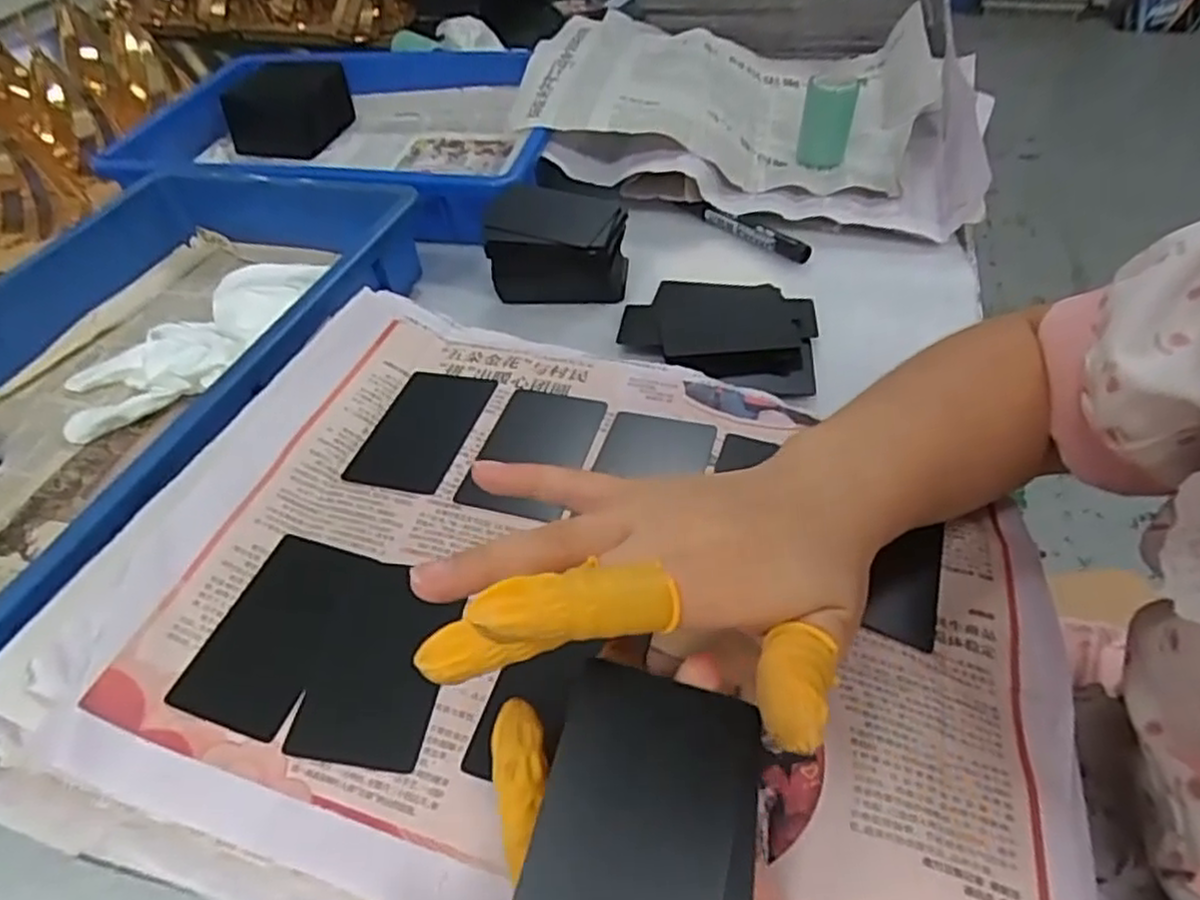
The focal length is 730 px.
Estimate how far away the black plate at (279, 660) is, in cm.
31.4
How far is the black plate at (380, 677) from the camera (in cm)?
30.2
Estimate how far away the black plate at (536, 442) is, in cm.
37.3
